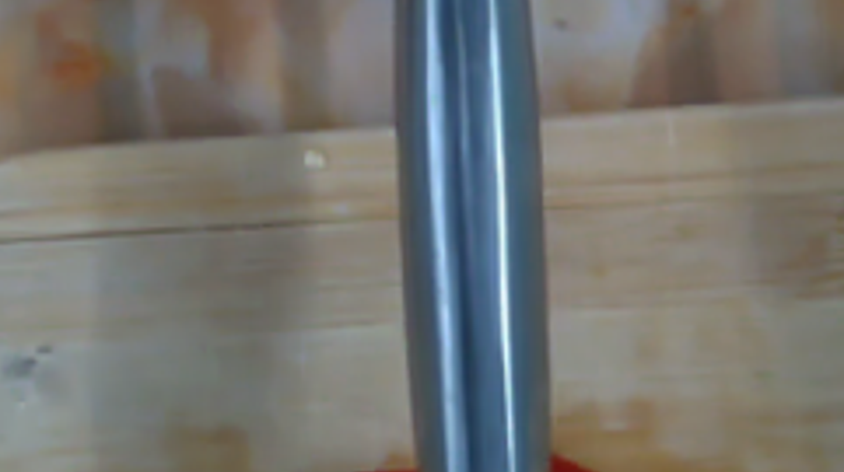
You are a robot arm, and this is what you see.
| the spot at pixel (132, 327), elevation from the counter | 0.017m |
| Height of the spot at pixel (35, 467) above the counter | 0.017m |
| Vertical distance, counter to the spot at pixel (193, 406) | 0.017m |
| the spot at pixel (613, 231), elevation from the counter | 0.017m |
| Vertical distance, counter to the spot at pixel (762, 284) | 0.017m |
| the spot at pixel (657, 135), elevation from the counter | 0.017m |
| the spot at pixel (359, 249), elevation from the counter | 0.017m |
